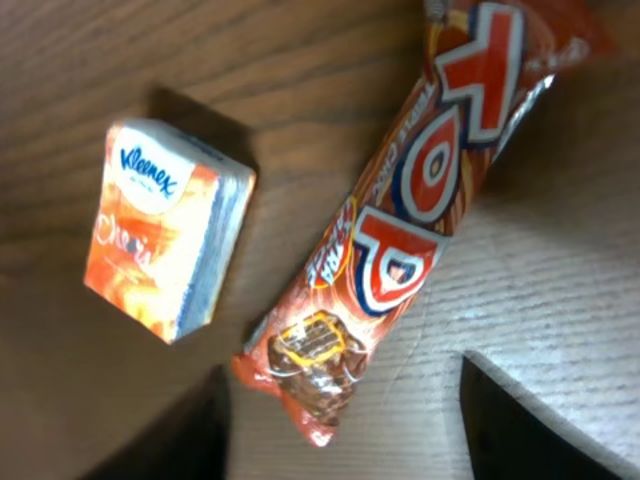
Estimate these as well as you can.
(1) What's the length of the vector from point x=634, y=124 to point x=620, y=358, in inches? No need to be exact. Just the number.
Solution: 3
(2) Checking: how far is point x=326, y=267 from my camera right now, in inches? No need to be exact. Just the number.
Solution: 5
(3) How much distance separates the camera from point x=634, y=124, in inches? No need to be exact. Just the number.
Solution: 5
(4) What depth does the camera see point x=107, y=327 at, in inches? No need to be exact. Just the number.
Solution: 9
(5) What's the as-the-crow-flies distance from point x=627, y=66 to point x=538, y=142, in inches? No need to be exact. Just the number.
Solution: 1
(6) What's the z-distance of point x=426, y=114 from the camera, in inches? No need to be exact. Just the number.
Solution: 4
